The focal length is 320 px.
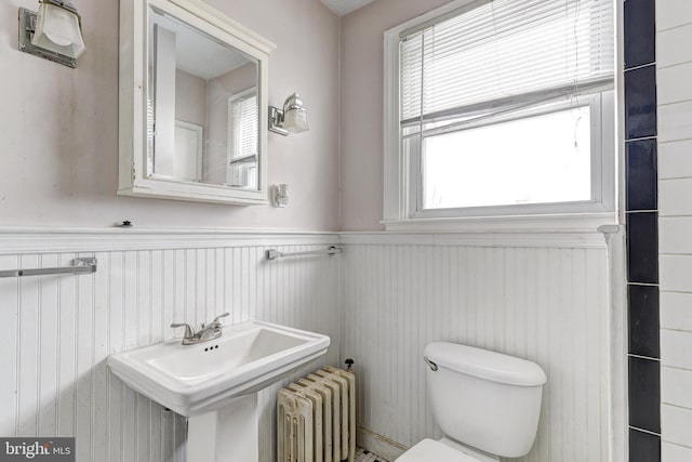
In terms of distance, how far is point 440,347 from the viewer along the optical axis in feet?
4.55

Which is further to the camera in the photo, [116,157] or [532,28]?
[532,28]

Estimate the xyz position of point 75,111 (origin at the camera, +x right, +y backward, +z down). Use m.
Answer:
(-0.82, -0.96, -0.36)

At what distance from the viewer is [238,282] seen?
4.57 ft

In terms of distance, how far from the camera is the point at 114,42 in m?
1.04

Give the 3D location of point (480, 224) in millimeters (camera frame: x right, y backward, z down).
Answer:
(600, -1413, -29)

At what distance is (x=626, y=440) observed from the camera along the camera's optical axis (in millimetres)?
755

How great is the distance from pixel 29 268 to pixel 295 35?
60.5 inches

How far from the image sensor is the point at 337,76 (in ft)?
6.43

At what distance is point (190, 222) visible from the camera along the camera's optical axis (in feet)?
4.07

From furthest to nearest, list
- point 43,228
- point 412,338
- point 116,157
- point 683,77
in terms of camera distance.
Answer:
1. point 412,338
2. point 116,157
3. point 43,228
4. point 683,77

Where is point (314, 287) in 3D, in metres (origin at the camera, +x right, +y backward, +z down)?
(-0.18, -1.76, 0.31)

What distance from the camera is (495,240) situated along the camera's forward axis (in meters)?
1.37

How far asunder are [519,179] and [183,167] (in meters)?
1.39

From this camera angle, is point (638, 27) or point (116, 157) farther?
point (116, 157)

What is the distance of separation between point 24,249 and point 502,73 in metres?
1.85

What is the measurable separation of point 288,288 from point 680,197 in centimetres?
143

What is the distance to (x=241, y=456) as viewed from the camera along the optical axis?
1072mm

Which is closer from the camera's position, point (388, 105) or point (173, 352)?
point (173, 352)

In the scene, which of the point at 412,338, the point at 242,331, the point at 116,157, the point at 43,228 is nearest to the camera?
the point at 43,228

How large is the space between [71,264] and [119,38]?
744 mm

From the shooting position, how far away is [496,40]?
1.45 metres

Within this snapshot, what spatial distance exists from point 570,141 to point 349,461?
181cm
